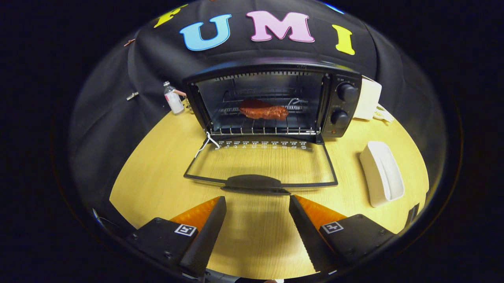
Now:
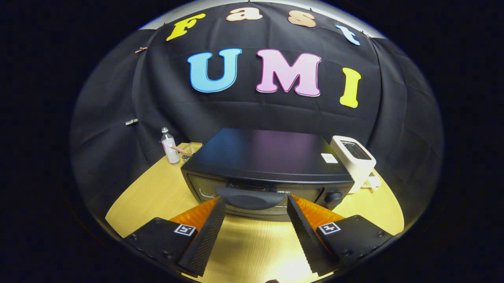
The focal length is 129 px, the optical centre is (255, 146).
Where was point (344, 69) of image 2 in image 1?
[333, 25]
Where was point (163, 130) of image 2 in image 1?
[165, 84]
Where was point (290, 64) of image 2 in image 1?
[280, 20]
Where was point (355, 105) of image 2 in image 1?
[352, 53]
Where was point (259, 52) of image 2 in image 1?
[248, 14]
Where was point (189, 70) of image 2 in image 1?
[183, 38]
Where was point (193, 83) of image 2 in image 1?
[189, 46]
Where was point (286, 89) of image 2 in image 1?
[280, 37]
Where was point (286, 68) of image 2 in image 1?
[277, 22]
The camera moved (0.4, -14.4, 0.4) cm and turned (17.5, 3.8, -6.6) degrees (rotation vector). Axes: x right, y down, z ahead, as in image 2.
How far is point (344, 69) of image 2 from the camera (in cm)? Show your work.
In image 1: (333, 25)
Lens distortion: too large to triangulate
Depth ≈ 49.5 cm
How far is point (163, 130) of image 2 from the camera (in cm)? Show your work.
In image 1: (165, 84)
Lens distortion: too large to triangulate
Depth ≈ 44.5 cm
